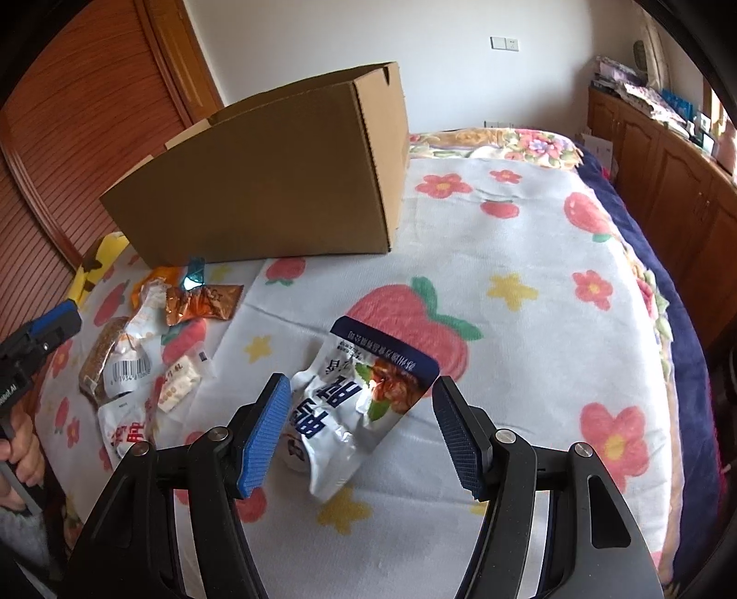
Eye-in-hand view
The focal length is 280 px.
**Question:** Work out how far the surface at 549,167 is from the white-and-navy pouch located at 364,396. I need it in m. A rough figure will do.
**Answer:** Around 0.31 m

**Question:** does the camera sit more than 0.3 m from the bed located at 530,258
**Answer:** No

**Question:** In three-dimensional space, how far apart are the bed located at 530,258 and the surface at 325,277? I need it in m. A rough figure will do.
**Answer:** Around 0.15 m

**Question:** In this picture, how far from the camera is the white-and-navy pouch located at 364,396? I need it in m. A rough figure will do.
**Answer:** Around 0.12 m

**Question:** how far behind the surface at 368,435, depth-wise, is the surface at 579,313? I need it in m. A rough figure will do.
**Answer:** Around 0.02 m

**Question:** Relative to the camera, is the surface at 219,404 farther off than the surface at 506,440?
**Answer:** Yes

**Question:** Compare the depth of the surface at 325,277 and the surface at 359,355. Which is farther?
**Answer:** The surface at 325,277

